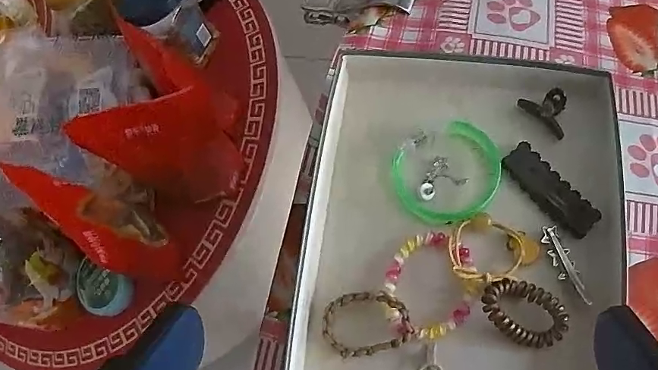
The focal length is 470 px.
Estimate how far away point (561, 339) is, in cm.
28.1
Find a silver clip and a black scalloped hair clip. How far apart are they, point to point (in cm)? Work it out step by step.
Silver clip: pixel (562, 257), depth ≈ 30.3 cm
Black scalloped hair clip: pixel (524, 164), depth ≈ 32.8 cm
Difference in the image plane ≈ 6.7 cm
Depth difference = 32.8 − 30.3 = 2.5 cm
Total distance = √(difference in the image plane² + depth difference²) = √(6.7² + 2.5²) = 7.2 cm
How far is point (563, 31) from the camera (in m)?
0.381
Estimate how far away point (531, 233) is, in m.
0.316
